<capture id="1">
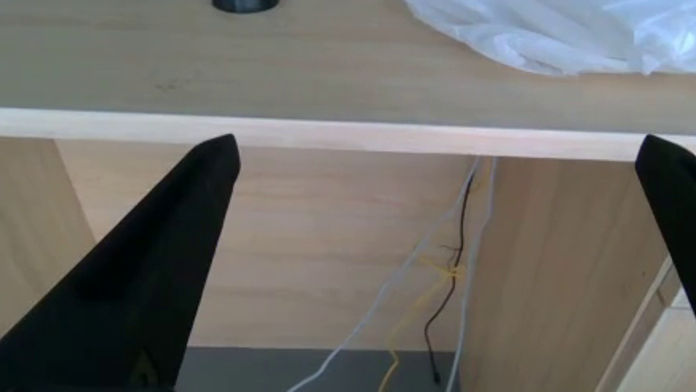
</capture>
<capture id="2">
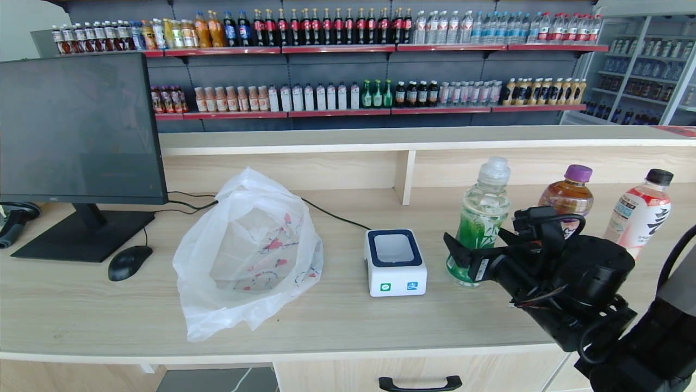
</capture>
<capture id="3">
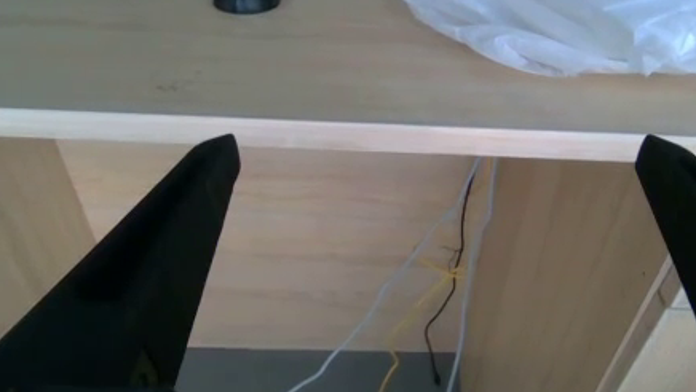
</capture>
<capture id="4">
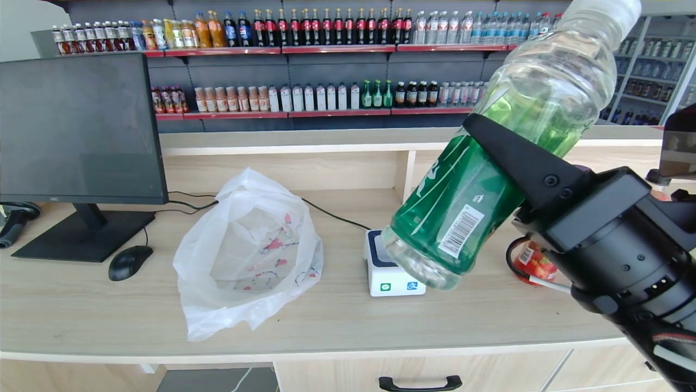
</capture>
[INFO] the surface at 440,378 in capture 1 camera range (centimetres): 115.2
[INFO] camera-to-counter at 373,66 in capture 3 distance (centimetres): 32.7
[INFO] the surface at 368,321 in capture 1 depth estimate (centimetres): 115.1
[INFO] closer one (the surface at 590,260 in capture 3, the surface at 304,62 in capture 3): surface at 304,62 in capture 3
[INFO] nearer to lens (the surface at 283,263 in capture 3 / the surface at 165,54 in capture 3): surface at 165,54 in capture 3
